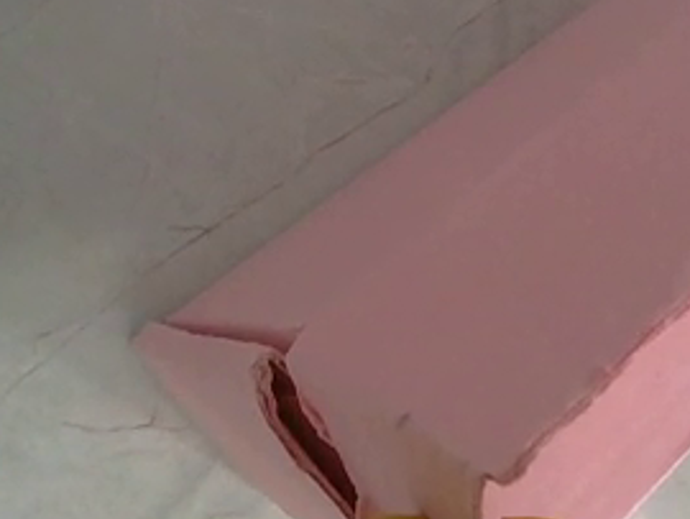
I want the one farther from the camera, the surface at (681, 144) or the surface at (479, 8).
Answer: the surface at (479, 8)
How far does the camera sit from the surface at (617, 287)?
Answer: 0.086 m
The surface at (93, 515) is it farther from camera than the surface at (507, 464)? Answer yes or no.
Answer: yes
Say whether the surface at (146, 72) is located less than 0.33 m from the camera that shot this. Answer yes or no.
Answer: yes
Estimate the camera's range to the surface at (149, 474).
Answer: 0.204 m
